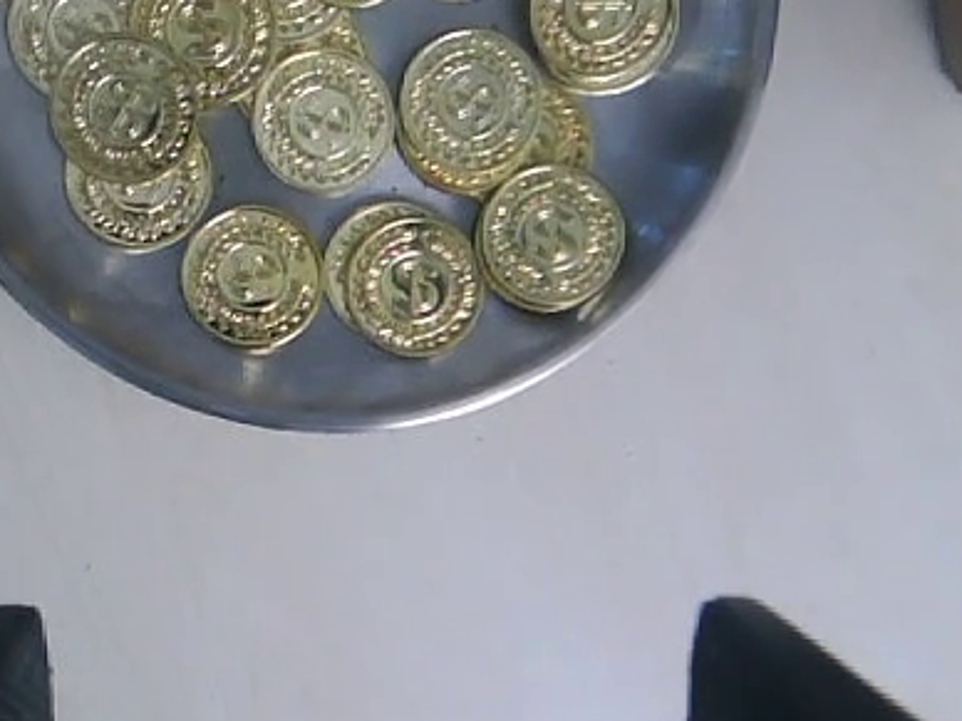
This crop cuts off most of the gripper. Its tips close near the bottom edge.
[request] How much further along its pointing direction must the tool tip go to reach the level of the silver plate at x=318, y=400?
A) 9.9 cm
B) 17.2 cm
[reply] B
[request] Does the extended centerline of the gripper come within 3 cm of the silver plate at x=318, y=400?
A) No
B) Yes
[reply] A
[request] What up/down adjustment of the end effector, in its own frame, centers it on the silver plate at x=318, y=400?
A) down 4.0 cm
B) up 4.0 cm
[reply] A
